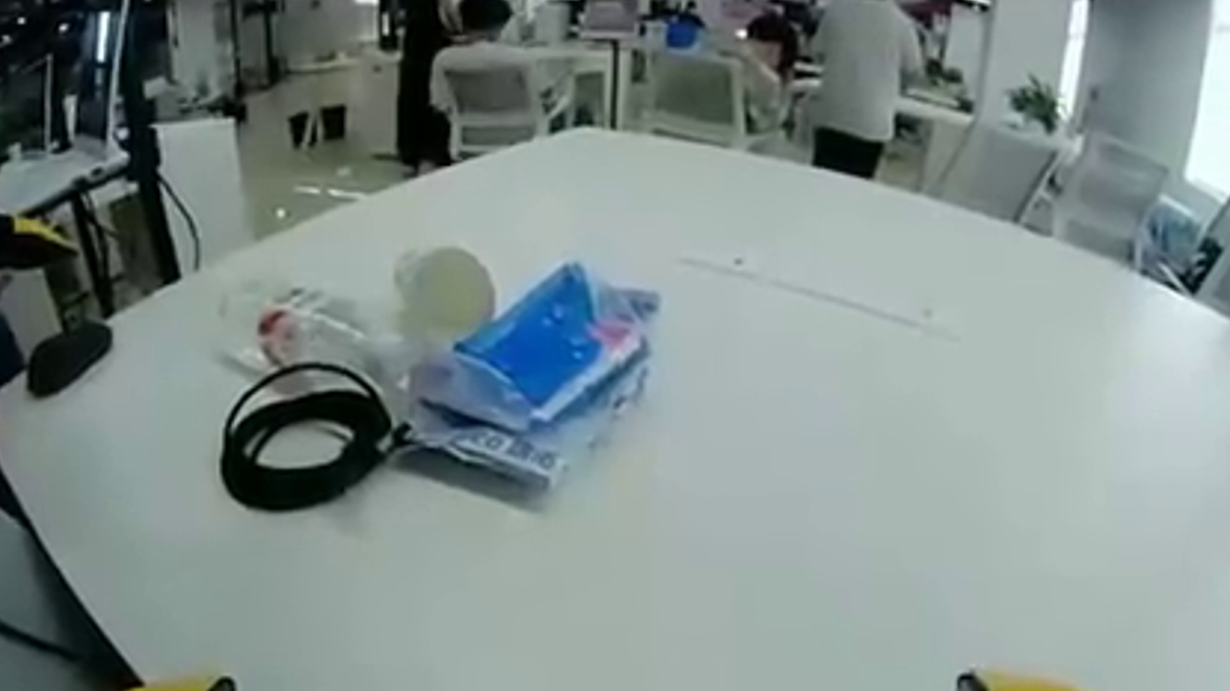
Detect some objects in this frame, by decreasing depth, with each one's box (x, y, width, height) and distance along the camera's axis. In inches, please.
white office chair: [439, 62, 133, 98]; 107.0 in
green potted plant: [1008, 77, 56, 59]; 96.5 in
white office chair: [643, 50, 136, 101]; 91.2 in
white office chair: [934, 122, 130, 100]; 50.4 in
blue plastic package: [409, 264, 252, 225]; 13.6 in
coiled black cable: [219, 362, 190, 151]; 13.4 in

